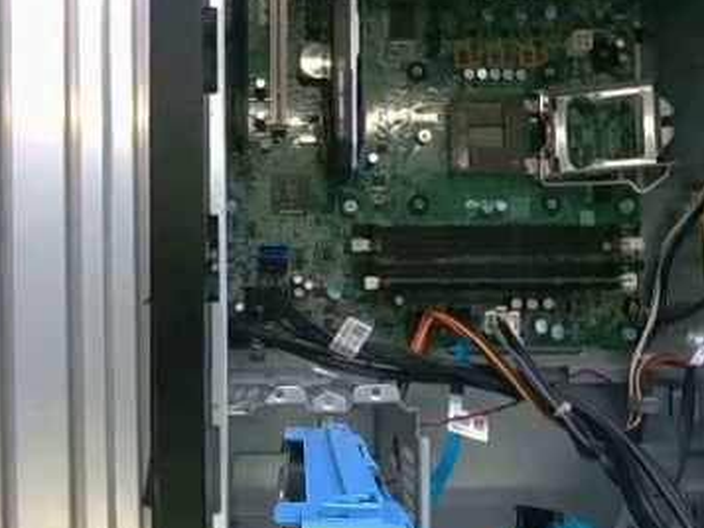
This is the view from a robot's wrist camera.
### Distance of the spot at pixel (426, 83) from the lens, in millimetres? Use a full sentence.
Measured from the camera, the spot at pixel (426, 83) is 450 mm away.

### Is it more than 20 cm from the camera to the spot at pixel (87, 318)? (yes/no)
yes

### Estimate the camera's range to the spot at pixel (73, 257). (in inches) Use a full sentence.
The spot at pixel (73, 257) lies at roughly 17.5 in from the camera.

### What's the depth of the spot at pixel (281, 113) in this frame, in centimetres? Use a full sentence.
The estimated depth of the spot at pixel (281, 113) from the camera is 42.9 cm.

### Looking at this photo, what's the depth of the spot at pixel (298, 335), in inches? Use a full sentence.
The range from the camera to the spot at pixel (298, 335) is 14.8 in.

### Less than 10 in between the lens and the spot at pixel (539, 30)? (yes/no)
no

